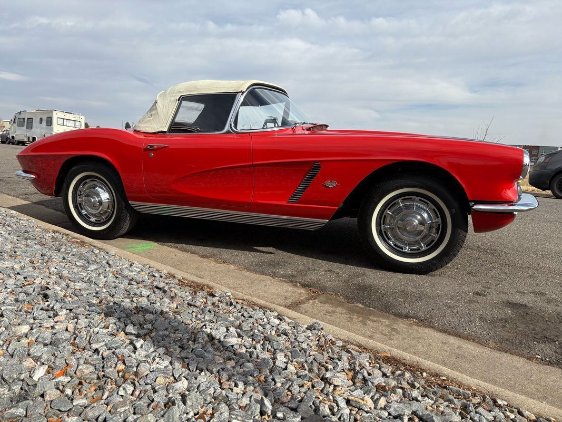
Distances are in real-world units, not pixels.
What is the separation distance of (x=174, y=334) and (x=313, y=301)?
1.08m

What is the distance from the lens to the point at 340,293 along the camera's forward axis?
3000 mm

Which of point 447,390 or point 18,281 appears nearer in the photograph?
point 447,390

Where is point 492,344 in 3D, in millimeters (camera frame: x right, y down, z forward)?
(1210, 765, 2309)

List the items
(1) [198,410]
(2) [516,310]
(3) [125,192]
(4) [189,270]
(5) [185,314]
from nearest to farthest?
(1) [198,410] < (5) [185,314] < (2) [516,310] < (4) [189,270] < (3) [125,192]

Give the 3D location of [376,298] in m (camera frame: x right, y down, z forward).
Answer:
(0.69, 0.63, 2.91)

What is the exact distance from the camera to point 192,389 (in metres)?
1.61

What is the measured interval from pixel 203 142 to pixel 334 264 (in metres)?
1.63

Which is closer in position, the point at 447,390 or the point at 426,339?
the point at 447,390

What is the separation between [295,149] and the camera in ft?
11.2

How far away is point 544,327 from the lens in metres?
2.53

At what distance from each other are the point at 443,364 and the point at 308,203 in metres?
1.76

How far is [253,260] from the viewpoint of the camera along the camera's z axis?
147 inches

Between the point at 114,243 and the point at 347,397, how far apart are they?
3216mm

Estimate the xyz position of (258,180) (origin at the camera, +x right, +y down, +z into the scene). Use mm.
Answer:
(-200, -272, 3555)

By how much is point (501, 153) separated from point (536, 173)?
345 inches

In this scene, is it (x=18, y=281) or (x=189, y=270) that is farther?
(x=189, y=270)

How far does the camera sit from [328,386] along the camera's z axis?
1.68 meters

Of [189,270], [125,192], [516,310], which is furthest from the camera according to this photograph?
[125,192]

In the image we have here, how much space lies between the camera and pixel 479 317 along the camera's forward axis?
2.65 metres

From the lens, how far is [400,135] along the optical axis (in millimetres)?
3416

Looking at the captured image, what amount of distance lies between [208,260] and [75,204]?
173 centimetres

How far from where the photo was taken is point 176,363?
1770 millimetres
